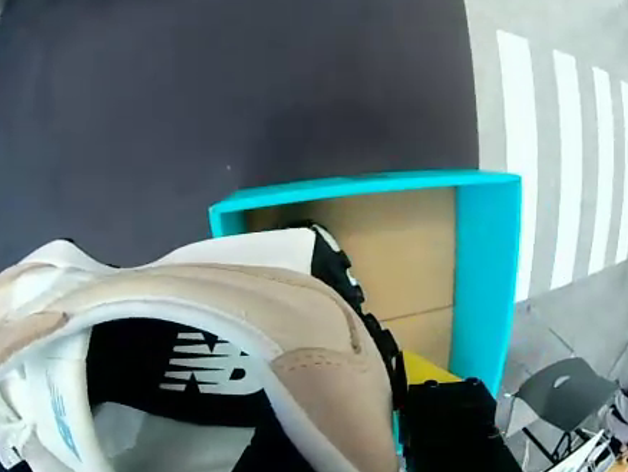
how far away is the spot at column 569, row 405 from the camera in this shot
Give it in cm. Return JSON.

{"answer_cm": 74.5}

Is the spot at column 420, row 137 in front of the spot at column 555, row 411, as seen from the camera? Return JSON.

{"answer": true}

How far does the camera sit from the spot at column 436, row 188, in cm? Return JSON.

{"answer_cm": 38.5}

For my depth test, please say which of the spot at column 426, row 20 and the spot at column 590, row 230 is the farther object. Return JSON.

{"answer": "spot at column 590, row 230"}

What is the depth value of the spot at column 562, row 225, in cm? Return JSON.

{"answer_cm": 131.6}

Work out how far the spot at column 562, row 225 is from the spot at column 436, row 188. Give it in cm. Return JSON.

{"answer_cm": 156.6}

